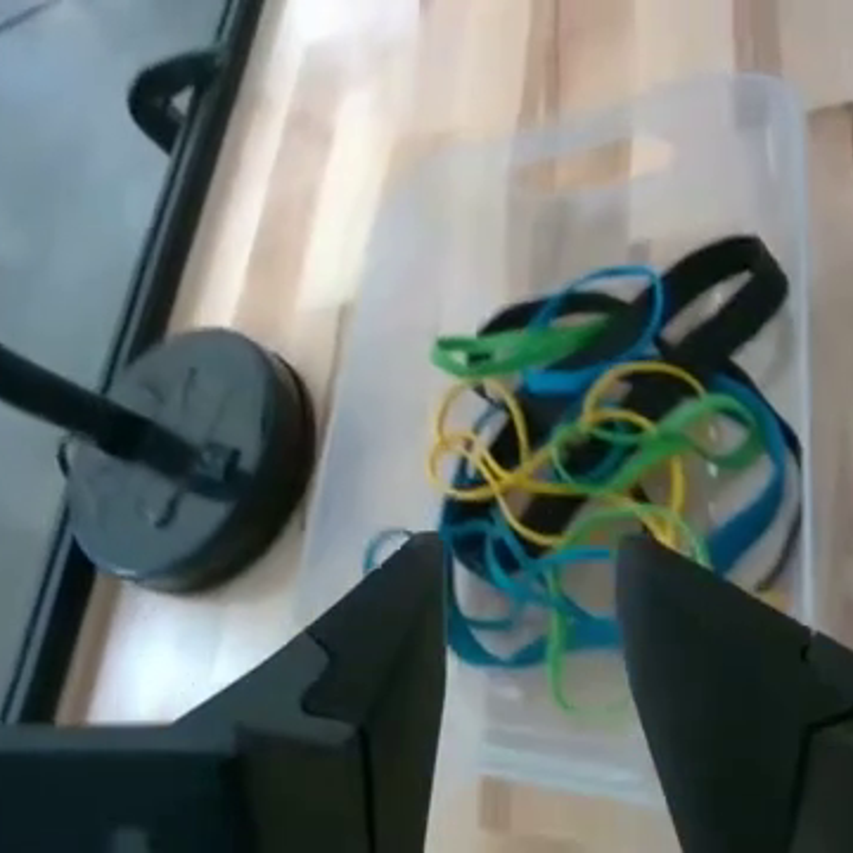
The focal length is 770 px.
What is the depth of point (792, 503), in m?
0.236
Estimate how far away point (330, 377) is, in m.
0.365
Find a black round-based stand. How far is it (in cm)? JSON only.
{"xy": [169, 536], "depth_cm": 32.9}
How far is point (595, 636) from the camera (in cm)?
23.4
